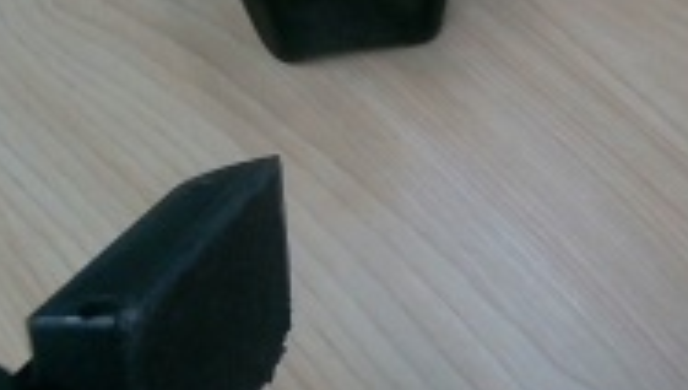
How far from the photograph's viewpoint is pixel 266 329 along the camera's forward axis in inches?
3.70

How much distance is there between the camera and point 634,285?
0.656 feet

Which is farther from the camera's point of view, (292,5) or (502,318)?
(292,5)

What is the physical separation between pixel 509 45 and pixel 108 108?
128 millimetres

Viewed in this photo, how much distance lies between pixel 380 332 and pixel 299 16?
10.3 cm

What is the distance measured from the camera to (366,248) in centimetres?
21.9

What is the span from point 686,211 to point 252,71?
0.143 m

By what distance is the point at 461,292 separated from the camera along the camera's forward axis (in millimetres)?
206

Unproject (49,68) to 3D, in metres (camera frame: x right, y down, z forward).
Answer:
(-0.092, -0.041, 0.280)

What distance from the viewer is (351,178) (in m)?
0.235

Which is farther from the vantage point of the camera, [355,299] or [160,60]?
[160,60]

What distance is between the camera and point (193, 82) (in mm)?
268

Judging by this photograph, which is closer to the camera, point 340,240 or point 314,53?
point 340,240

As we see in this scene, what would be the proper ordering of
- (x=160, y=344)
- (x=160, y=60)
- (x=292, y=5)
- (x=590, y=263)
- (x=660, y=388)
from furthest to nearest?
1. (x=160, y=60)
2. (x=292, y=5)
3. (x=590, y=263)
4. (x=660, y=388)
5. (x=160, y=344)

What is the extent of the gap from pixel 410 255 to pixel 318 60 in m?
0.084

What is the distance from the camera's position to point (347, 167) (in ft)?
0.779

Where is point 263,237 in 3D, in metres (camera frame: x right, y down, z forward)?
(-0.008, 0.005, 0.093)

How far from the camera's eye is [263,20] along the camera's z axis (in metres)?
0.255

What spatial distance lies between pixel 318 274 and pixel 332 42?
82 mm

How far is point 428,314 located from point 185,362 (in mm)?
133

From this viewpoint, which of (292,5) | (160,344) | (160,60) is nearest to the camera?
(160,344)

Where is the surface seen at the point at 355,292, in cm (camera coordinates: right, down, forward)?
(0.4, 2.5, 21.0)

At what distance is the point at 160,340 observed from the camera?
0.071 m
